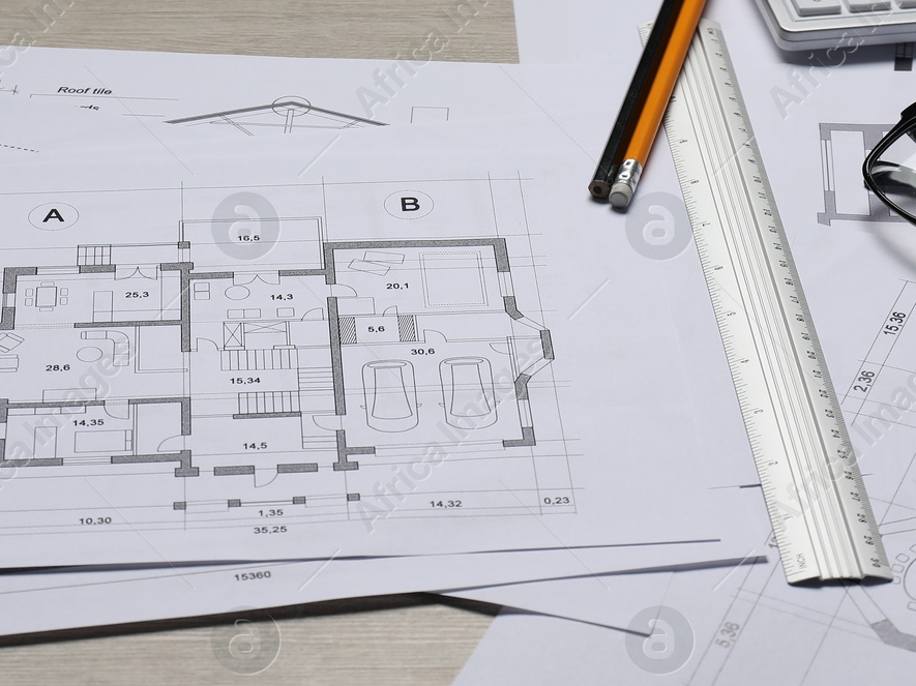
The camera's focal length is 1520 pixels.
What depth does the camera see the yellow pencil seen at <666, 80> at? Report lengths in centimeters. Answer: 63.9 centimeters
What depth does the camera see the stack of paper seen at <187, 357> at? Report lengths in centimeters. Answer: 54.8 centimeters
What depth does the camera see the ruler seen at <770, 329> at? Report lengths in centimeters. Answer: 56.9 centimeters
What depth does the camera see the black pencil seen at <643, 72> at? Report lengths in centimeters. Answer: 64.1 centimeters
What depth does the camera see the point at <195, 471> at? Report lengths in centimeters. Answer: 52.3 centimeters
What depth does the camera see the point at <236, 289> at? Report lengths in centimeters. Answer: 56.6 centimeters
